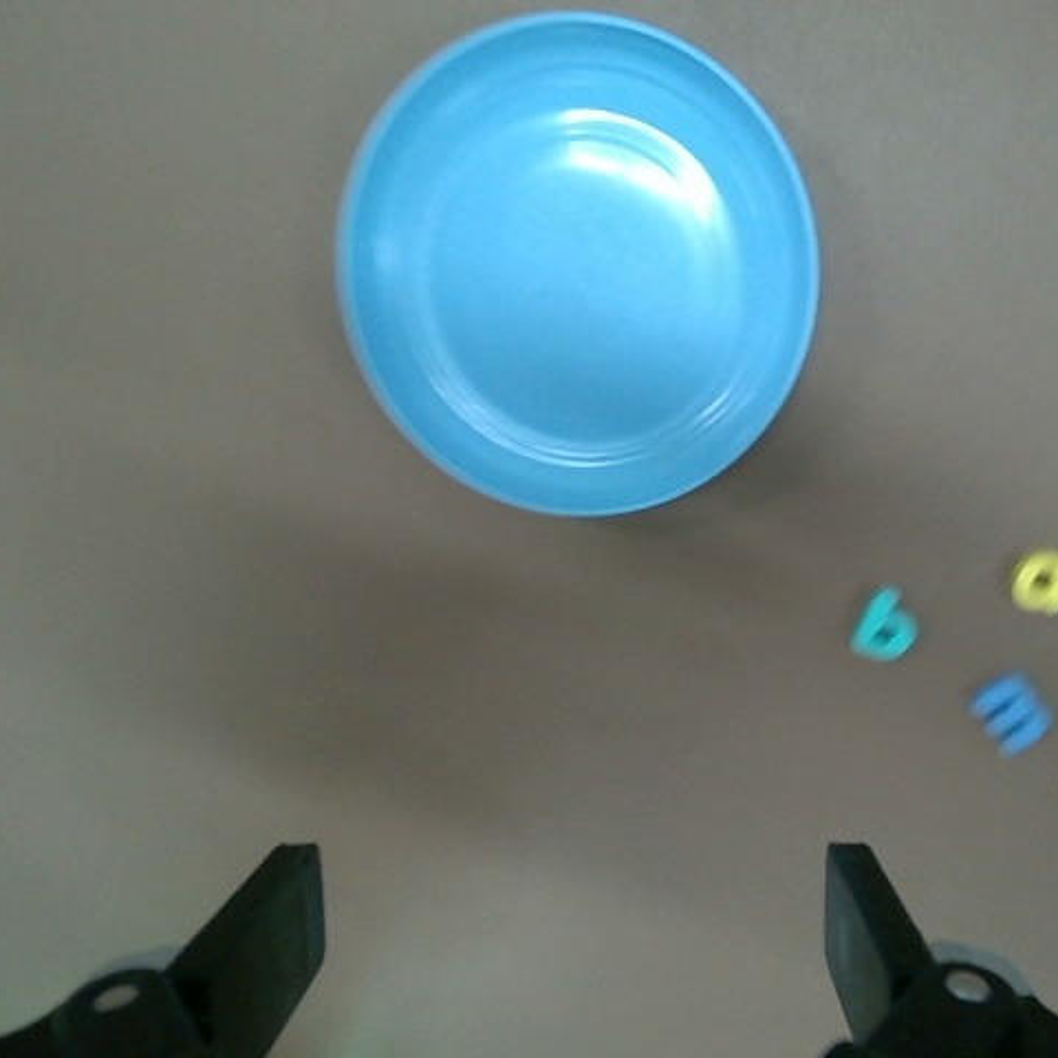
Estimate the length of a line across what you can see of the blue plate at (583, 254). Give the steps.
Real size ≈ 19.7 cm
Edges: (338, 264), (816, 264)
Apparent size = 816 - 338 = 478 px
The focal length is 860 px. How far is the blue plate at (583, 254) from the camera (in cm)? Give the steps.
Distance = focal length × real size / apparent size = 860 × 19.7 / 478 = 35.4 cm
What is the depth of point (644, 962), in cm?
50.0
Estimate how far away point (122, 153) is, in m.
0.374
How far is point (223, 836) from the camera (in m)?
0.498
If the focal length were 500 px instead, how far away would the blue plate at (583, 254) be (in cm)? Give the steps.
Distance = focal length × real size / apparent size = 500 × 19.7 / 478 = 20.6 cm
